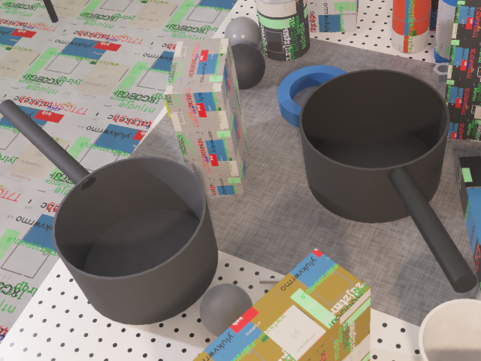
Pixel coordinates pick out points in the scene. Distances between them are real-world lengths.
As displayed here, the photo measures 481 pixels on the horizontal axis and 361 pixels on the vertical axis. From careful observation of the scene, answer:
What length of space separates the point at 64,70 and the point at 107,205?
1.73 meters

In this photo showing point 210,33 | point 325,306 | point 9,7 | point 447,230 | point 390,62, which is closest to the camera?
point 325,306

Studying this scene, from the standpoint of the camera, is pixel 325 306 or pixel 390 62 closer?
pixel 325 306

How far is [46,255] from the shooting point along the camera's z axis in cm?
183.1

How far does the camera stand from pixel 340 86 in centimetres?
82.1

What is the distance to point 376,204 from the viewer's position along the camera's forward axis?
745 millimetres

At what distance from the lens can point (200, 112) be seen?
73.0cm

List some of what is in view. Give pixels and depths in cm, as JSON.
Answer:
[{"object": "box", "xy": [209, 113], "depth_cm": 73.0}, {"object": "pot", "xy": [382, 137], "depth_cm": 85.7}]

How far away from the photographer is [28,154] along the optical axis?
2123mm

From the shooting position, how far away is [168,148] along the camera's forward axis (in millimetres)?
906

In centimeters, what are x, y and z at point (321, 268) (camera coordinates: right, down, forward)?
(6.8, 7.3, 55.0)

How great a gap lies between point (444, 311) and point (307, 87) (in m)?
0.46

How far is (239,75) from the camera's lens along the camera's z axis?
922 millimetres

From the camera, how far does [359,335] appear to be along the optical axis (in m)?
0.57

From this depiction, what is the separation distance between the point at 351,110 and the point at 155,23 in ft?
5.94

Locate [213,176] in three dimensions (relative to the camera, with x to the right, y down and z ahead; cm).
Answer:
(-3.4, -0.5, 80.9)
